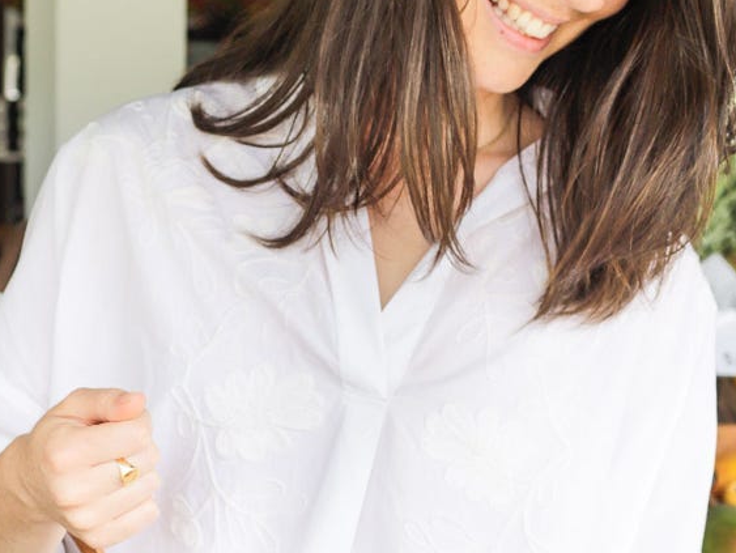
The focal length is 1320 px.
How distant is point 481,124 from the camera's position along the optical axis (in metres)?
1.18

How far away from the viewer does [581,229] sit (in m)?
1.08

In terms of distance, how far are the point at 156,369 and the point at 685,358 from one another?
43cm

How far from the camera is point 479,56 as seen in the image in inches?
41.6

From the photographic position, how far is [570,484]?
1061 mm

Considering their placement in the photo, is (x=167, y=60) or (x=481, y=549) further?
(x=167, y=60)

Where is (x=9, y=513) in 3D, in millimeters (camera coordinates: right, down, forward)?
(-261, 172, 958)

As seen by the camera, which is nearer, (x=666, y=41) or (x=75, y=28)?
(x=666, y=41)

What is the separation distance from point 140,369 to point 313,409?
0.51ft

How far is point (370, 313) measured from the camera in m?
1.06

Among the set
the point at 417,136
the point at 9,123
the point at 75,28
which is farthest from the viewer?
the point at 9,123

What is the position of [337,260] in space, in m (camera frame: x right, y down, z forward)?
(-0.02, -0.01, 1.07)

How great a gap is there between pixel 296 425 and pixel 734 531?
3.04 ft

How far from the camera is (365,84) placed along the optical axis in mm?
1052

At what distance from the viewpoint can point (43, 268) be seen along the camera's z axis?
1.08 metres

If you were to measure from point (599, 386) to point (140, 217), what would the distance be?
0.40 meters

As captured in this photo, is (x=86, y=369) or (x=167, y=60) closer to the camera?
(x=86, y=369)

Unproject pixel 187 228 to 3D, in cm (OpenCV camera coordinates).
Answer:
(-15, -4, 109)

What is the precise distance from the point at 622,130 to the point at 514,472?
308 mm

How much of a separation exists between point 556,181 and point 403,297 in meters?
0.18

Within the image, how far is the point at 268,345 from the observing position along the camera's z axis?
1.06 metres

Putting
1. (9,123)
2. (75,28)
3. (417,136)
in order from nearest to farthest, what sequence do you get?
(417,136) < (75,28) < (9,123)

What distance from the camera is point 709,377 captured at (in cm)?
111
